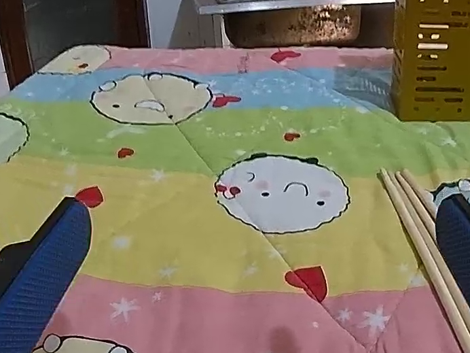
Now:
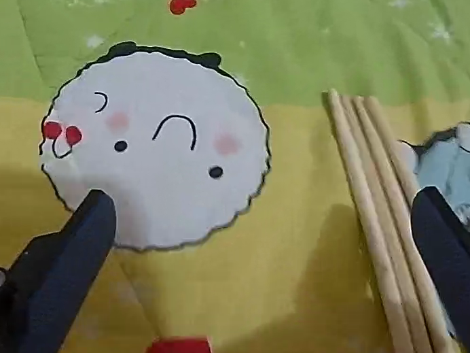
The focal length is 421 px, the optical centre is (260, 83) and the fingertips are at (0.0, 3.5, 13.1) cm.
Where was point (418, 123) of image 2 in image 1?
[433, 181]
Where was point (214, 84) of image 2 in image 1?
[316, 170]
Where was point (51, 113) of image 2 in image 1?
[219, 181]
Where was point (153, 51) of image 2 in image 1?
[277, 156]
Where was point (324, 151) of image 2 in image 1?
[380, 195]
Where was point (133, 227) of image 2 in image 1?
[275, 224]
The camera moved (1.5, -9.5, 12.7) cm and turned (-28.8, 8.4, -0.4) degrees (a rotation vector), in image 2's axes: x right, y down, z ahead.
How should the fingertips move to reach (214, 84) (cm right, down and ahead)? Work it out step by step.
Same point in image 1: (316, 170)
Lens distortion: small
Without the rotation = (316, 170) rotated by (28.8, -8.4, 0.4) degrees = (253, -47)
Parallax in y = -47 - 84 = -131 px
Pixels from centre = -47 - 83 = -130 px
Depth = (focal length * move down - pixels from centre * move ahead) / parallax = (421 * (-9.5) - (-130) * 12.7) / (-131) = (-3999.5 - (-1651)) / (-131) = -2348.5 / (-131) = 17.9 cm
Right of the camera = (x - centre x) * depth / focal length = (214 - 260) * 17.9 / 421 = -2.0 cm
Down from the camera = (y - centre y) * depth / focal length = (84 - 83) * 17.9 / 421 = 0.0 cm
From the fingertips = (right, down, depth) - fingertips = (-2.0, 0.0, 17.9) - (0.0, 3.5, 13.1) = (-2.0, -3.5, 4.8) cm
Between the fingers? no
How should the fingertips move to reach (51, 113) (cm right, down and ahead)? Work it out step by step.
Same point in image 1: (219, 181)
Lens distortion: noticeable, but triangulation still works here
Without the rotation = (219, 181) rotated by (28.8, -8.4, 0.4) degrees = (153, -37)
Parallax in y = -37 - 113 = -150 px
Pixels from centre = -37 - 83 = -120 px
Depth = (focal length * move down - pixels from centre * move ahead) / parallax = (421 * (-9.5) - (-120) * 12.7) / (-150) = (-3999.5 - (-1524)) / (-150) = -2475.5 / (-150) = 16.5 cm
Right of the camera ~ -9.0 cm
Down from the camera ~ 1.3 cm
From the fingertips = (right, down, depth) - fingertips = (-9.0, 1.3, 16.5) - (0.0, 3.5, 13.1) = (-9.0, -2.2, 3.4) cm
Between the fingers? no
